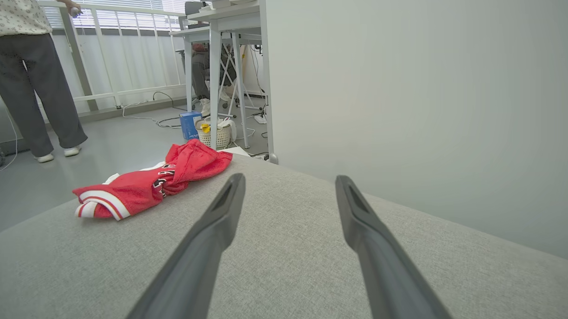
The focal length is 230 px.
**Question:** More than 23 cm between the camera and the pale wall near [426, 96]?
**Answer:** Yes

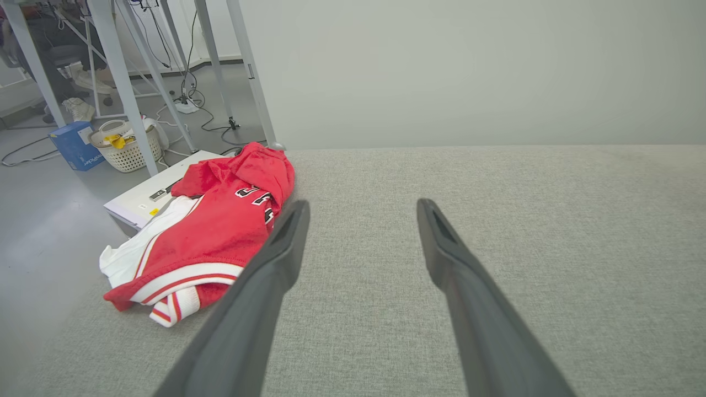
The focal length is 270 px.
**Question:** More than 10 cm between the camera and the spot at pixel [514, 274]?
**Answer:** Yes

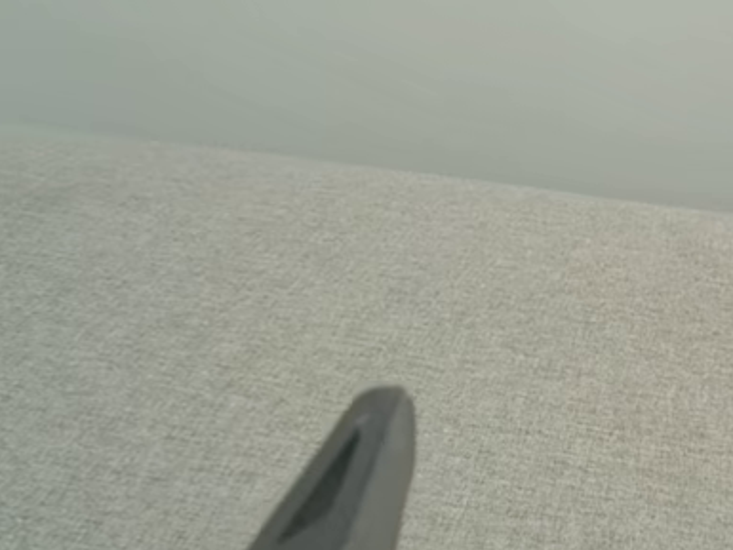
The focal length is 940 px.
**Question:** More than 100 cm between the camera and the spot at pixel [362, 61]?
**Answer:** No

